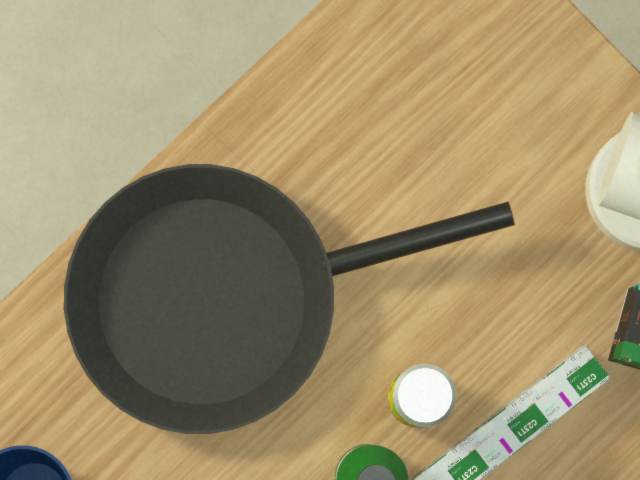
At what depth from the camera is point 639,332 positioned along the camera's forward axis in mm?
1726

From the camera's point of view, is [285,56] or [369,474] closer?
[369,474]

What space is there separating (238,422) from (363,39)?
14.59 inches

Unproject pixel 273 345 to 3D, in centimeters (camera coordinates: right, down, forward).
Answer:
(-4.2, 9.5, 179.4)

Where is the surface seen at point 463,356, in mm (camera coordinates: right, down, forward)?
(130, 105, 1798)

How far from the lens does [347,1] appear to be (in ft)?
5.999

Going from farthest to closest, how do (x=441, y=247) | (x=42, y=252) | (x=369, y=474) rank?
1. (x=42, y=252)
2. (x=441, y=247)
3. (x=369, y=474)

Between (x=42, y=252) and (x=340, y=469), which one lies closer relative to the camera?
(x=340, y=469)

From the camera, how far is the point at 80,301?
5.816ft

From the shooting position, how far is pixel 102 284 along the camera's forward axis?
1799 millimetres

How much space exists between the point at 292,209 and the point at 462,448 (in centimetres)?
25.9

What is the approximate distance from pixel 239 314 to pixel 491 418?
24.6cm

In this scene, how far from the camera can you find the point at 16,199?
249.5 centimetres

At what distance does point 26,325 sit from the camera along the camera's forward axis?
5.902 feet

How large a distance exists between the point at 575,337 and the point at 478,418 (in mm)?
115

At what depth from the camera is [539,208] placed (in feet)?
5.941

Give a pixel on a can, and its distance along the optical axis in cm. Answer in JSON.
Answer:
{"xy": [422, 396], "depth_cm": 166.0}

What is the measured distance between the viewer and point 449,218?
1.750 meters
